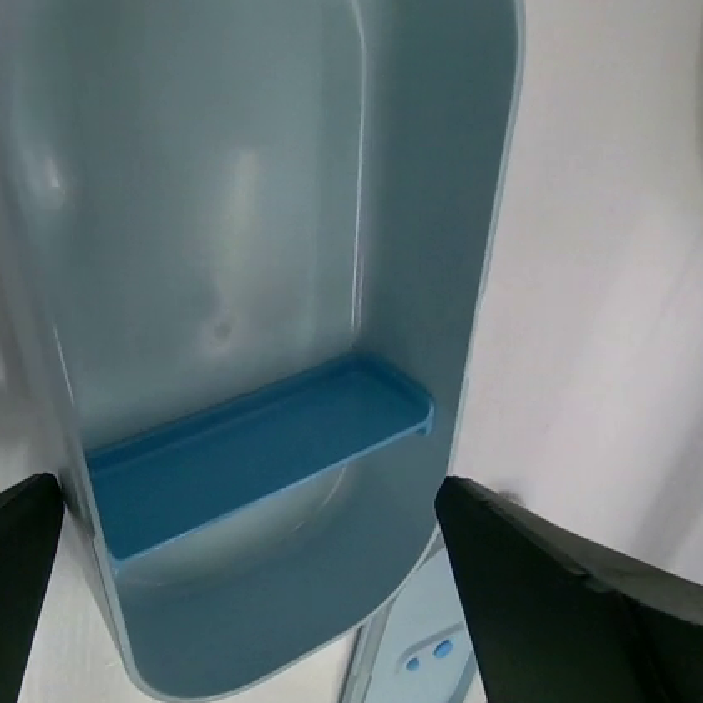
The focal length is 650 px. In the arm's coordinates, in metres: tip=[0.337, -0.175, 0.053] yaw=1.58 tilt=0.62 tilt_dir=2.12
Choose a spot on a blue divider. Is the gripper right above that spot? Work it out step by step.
Blue divider: pixel (186, 475)
Spot straight below the gripper: (187, 420)
Gap right in the picture ≈ -0.007 m
Gap up in the picture ≈ -0.007 m
Picture right, in the arm's axes = (cos(yaw), sin(yaw)) = (cos(1.58), sin(1.58)) = (-0.009, 1.000)
Picture up, in the arm's axes = (-sin(yaw), cos(yaw)) = (-1.000, -0.009)
Move = gap right * picture right + gap up * picture up = -0.007 * (-0.009, 1.000) + (-0.007) * (-1.000, -0.009) = (0.007, -0.007) m
Target = tip + move = (0.337, -0.175) + (0.007, -0.007) = (0.344, -0.182) m
Distance to move = sqrt(0.007^2 + (-0.007)^2) = 0.010 m
Lined up (within 0.02 m)? 0.010 < 0.02, so yes
